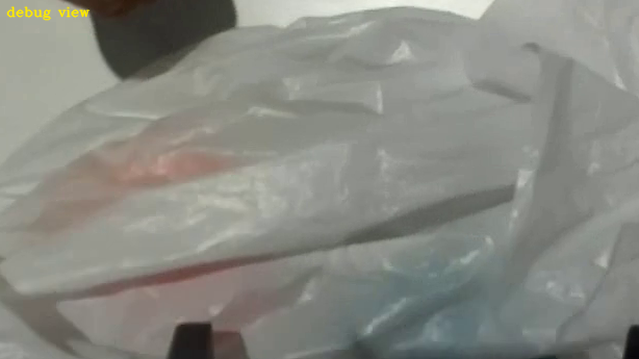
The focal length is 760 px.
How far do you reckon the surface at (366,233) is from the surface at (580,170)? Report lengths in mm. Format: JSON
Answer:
{"result_mm": 44}
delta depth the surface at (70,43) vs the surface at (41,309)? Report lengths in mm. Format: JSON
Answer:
{"result_mm": 92}
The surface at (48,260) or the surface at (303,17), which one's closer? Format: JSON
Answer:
{"result": "surface at (48,260)"}
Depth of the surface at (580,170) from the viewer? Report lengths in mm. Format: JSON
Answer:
{"result_mm": 156}
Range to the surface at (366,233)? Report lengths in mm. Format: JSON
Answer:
{"result_mm": 153}
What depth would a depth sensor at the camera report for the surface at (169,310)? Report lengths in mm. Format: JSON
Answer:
{"result_mm": 159}
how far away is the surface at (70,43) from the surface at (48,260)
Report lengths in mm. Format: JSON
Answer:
{"result_mm": 118}
